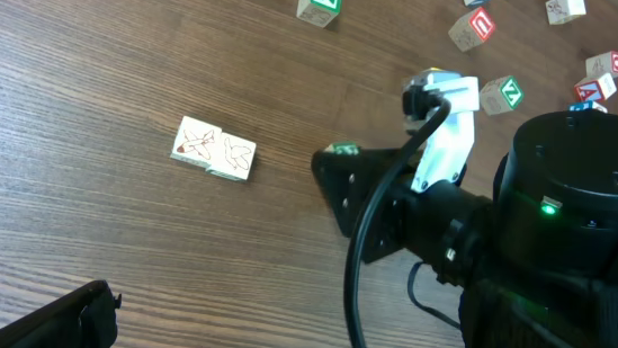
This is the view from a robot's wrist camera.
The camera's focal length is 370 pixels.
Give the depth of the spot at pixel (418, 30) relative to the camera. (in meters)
0.402 m

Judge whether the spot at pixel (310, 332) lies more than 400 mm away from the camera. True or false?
false

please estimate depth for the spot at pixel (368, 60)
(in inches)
14.7 in

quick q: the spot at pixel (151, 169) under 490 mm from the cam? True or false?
true

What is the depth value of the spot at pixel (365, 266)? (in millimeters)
355 mm

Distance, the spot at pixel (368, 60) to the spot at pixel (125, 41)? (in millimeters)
226 mm

